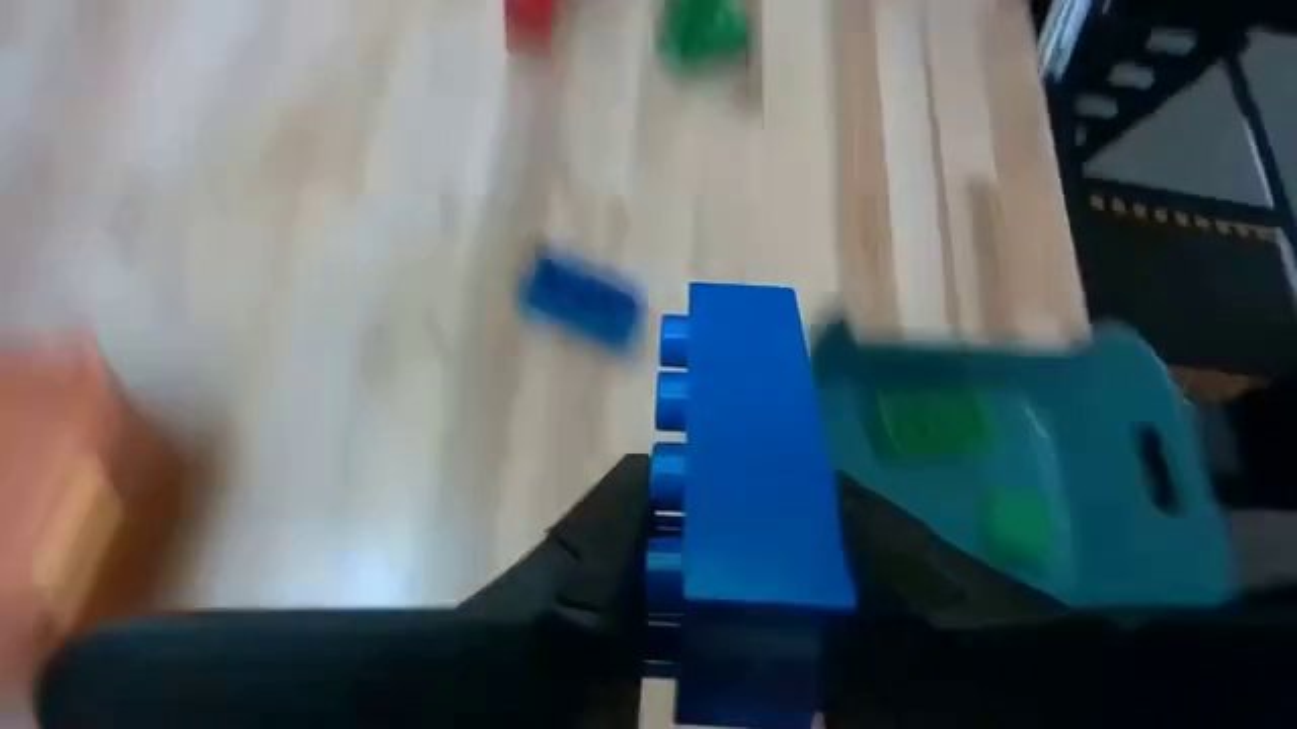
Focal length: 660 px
**Question:** Not the length, the width: how wide is the blue block @ column 574, row 292? No need to be exact.
**Answer:** about 4 centimeters

**Question:** Please estimate the real-world length of the blue block @ column 574, row 292, taking its longest visible dimension. No need to be exact.
**Answer:** about 6 centimeters

